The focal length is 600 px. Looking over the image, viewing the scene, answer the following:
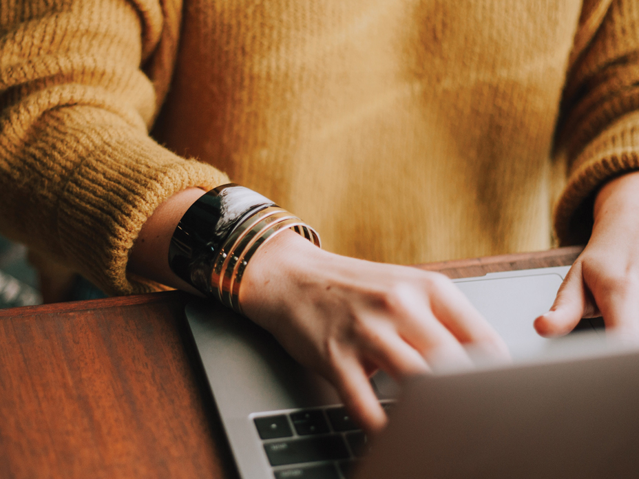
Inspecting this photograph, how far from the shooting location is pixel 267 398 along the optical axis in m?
0.34

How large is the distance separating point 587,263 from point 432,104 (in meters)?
0.30

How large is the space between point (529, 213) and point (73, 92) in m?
0.57

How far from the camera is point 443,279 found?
14.5 inches

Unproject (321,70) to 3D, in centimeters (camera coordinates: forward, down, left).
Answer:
(61, -17, 0)

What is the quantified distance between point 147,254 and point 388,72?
0.37 m

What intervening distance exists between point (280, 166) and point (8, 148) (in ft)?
0.90

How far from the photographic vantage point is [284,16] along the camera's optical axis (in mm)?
568

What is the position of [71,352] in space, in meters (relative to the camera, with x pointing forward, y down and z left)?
(0.34, 0.07, 0.15)

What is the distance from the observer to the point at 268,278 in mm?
387

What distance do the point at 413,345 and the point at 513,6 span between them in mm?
443

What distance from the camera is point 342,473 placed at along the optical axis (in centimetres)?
31

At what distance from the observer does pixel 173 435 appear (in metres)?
0.31

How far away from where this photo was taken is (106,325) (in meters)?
0.37

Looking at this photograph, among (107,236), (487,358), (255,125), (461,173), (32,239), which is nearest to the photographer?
(487,358)

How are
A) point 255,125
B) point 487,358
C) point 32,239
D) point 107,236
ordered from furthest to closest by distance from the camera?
point 255,125
point 32,239
point 107,236
point 487,358

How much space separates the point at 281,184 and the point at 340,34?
0.54ft

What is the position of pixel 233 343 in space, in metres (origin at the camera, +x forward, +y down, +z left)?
(0.37, 0.06, 0.05)

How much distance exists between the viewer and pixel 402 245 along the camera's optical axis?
2.43ft

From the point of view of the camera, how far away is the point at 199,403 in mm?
333

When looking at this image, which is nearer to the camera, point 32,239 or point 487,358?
point 487,358

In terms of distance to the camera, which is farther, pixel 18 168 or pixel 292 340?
pixel 18 168
